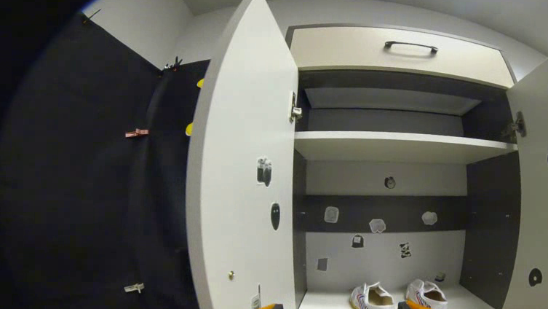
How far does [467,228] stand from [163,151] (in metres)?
1.16

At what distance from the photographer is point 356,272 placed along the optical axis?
54.6 cm

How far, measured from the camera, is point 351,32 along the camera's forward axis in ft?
1.47

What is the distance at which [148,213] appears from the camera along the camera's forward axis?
848mm

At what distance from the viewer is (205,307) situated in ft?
0.47

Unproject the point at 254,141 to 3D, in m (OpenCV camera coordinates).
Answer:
(-0.022, -0.017, 0.257)

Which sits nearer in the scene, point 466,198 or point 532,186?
point 532,186

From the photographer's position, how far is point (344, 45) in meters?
0.44

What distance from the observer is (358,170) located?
621mm

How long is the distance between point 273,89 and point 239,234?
22.1 cm

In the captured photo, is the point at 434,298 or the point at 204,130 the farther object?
the point at 434,298

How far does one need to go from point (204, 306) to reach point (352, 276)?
555mm

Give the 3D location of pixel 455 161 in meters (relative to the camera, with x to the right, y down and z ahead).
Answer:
(0.490, -0.001, 0.499)

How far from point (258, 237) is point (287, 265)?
0.14 m

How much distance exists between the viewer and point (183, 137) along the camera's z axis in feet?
3.11

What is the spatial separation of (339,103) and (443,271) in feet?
2.17

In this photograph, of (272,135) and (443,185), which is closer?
(272,135)

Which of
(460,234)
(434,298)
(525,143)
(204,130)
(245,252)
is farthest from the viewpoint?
(460,234)

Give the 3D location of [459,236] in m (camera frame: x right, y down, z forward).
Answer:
(0.539, 0.259, 0.481)

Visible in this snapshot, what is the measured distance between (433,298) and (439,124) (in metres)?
0.57

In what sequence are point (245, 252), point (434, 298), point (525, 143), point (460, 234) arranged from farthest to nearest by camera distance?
point (460, 234) > point (434, 298) > point (525, 143) > point (245, 252)

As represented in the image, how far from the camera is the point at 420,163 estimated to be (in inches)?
22.69

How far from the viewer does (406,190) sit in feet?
1.87
